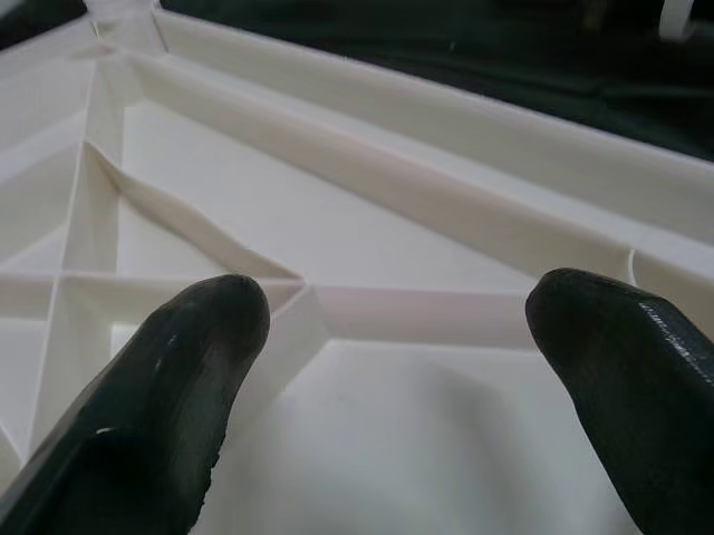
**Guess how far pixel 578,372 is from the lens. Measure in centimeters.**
8.3 centimeters

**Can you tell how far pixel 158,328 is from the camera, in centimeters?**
7.0 centimeters

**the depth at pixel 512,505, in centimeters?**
10.8 centimeters

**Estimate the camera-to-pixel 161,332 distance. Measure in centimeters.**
6.8 centimeters

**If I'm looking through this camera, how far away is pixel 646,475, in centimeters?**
6.7 centimeters

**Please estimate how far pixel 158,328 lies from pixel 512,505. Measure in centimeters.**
9.1 centimeters

